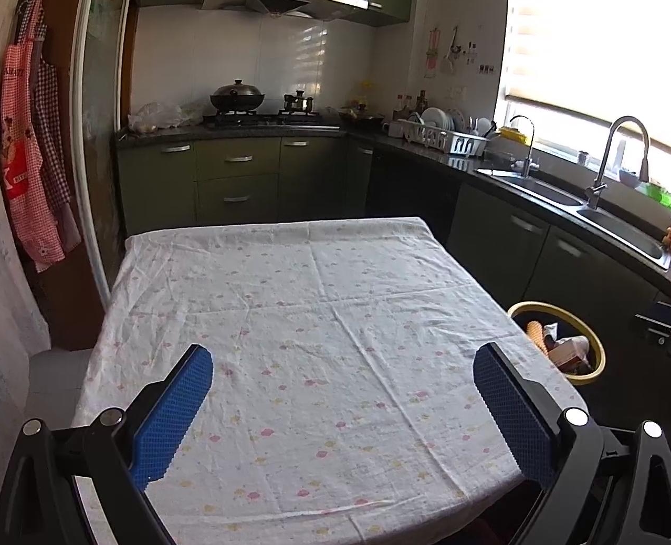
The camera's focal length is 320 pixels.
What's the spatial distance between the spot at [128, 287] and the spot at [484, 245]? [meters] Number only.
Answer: 1.080
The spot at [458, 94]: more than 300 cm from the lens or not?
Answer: No
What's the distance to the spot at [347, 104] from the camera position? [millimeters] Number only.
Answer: 2161
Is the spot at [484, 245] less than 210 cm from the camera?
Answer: Yes
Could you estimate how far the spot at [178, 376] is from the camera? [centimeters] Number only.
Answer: 9.0
